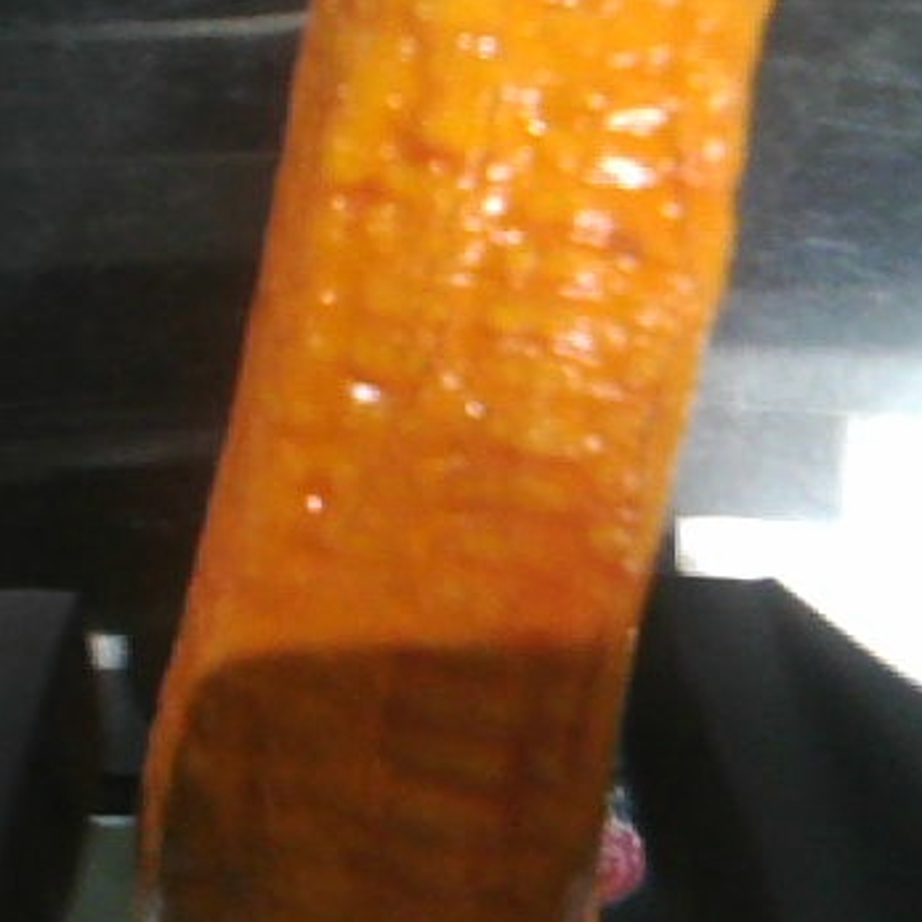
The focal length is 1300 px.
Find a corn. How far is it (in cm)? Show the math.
Pixel: (500, 240)
Opposite edges: (253, 314), (687, 402)
Span in pixels = sqrt((687 - 253)^2 + (402 - 314)^2) = 443 px
Real span: about 3.4 cm
Depth = focal length * real span / span in pixels = 1300 * 3.4 / 443 = 10.0 cm
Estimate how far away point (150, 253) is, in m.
0.14
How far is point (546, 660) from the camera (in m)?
0.10
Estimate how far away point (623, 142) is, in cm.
9.4
